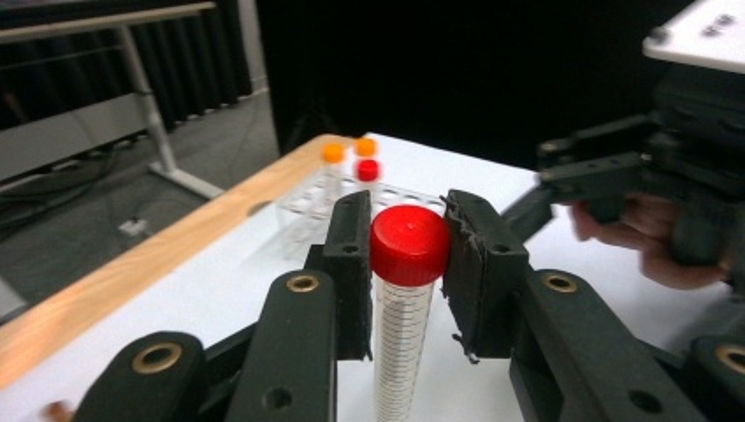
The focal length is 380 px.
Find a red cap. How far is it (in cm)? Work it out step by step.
Position in the image: (410, 232)
Edge pixels: (410, 206), (410, 285)
Size in pixels = 285 − 206 = 79 px
Actual size ≈ 1.9 cm
Distance = focal length × actual size / size in pixels = 380 × 1.9 / 79 = 9.1 cm
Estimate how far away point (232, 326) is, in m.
0.34
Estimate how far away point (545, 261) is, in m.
0.40
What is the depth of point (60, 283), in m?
1.23
